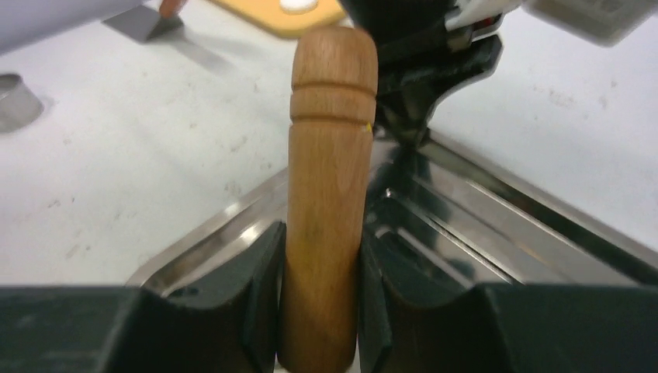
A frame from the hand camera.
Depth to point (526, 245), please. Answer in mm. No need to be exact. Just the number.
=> 212
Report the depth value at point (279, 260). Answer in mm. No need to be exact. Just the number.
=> 123
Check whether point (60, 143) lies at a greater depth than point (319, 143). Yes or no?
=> yes
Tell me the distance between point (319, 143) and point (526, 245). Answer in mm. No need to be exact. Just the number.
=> 175
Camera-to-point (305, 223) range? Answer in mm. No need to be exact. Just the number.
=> 111
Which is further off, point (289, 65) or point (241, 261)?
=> point (289, 65)
